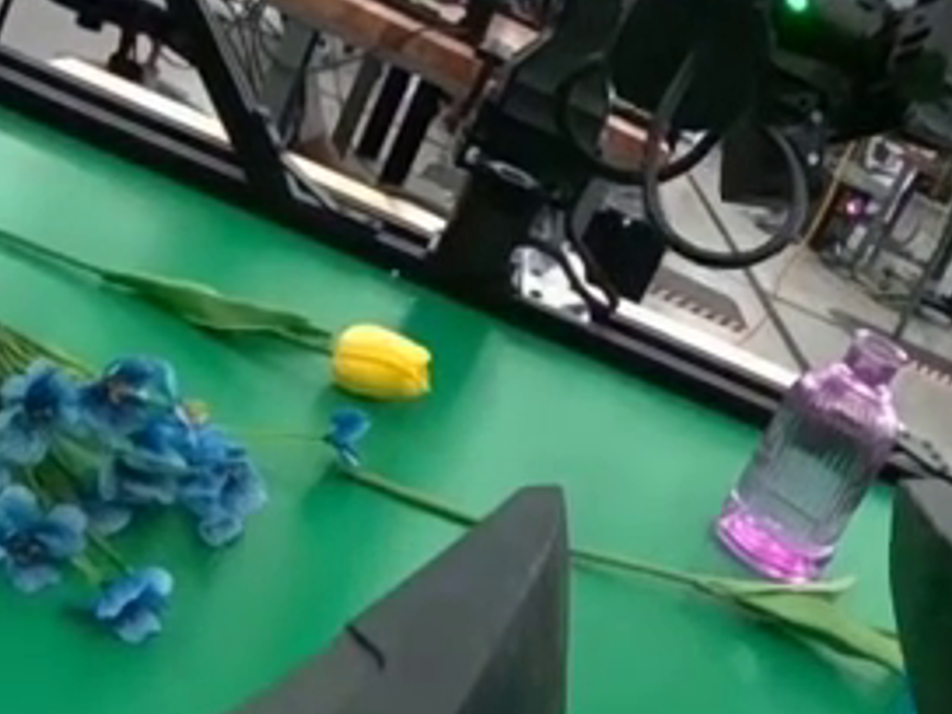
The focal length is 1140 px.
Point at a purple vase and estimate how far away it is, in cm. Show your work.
Position in the image: (820, 463)
Edges: (770, 426), (867, 482)
Apparent span = sqrt((867 - 770)**2 + (482 - 426)**2) = 112 px
Physical span ~ 5.6 cm
Distance = focal length * physical span / apparent span = 1140 * 5.6 / 112 = 57.0 cm
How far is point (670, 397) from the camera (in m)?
0.78
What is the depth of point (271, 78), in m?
2.18
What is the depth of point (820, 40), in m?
0.51
